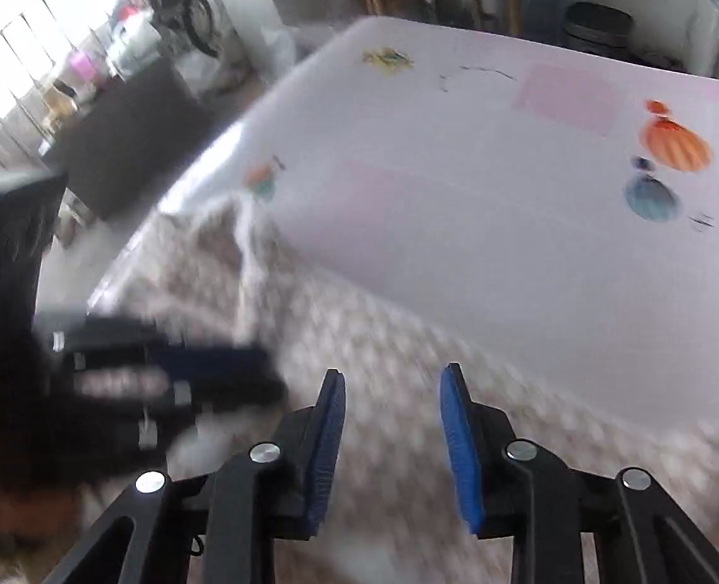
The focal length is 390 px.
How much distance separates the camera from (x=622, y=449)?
112mm

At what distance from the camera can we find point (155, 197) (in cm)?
125.8

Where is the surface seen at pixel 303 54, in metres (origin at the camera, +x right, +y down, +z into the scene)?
(-0.218, -0.850, 1.205)

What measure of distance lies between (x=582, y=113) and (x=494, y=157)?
10.1 cm

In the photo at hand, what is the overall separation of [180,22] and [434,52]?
5.447ft

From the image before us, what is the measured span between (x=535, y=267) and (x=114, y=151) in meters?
1.40

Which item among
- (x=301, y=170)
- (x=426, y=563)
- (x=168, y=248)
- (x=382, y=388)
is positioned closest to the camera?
(x=426, y=563)

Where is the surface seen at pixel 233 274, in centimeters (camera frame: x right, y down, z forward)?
(-7.8, -1.1, 23.4)

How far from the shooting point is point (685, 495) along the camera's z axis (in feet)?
0.30

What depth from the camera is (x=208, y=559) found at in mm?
49

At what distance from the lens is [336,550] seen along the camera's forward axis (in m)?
0.13

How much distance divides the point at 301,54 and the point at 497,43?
1.10 meters

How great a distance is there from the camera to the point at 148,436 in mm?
120

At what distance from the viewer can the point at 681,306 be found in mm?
168

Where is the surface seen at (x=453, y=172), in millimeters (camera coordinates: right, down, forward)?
(67, -87, 267)

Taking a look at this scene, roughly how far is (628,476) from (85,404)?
0.556ft

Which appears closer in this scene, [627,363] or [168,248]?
[627,363]

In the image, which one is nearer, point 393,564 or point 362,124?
point 393,564

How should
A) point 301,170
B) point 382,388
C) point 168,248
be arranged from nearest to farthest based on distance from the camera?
point 382,388, point 168,248, point 301,170

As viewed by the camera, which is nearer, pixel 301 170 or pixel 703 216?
pixel 703 216

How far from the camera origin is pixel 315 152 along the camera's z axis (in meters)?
0.32

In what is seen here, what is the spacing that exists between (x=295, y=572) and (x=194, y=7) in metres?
1.99

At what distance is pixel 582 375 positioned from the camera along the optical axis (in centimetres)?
17.3
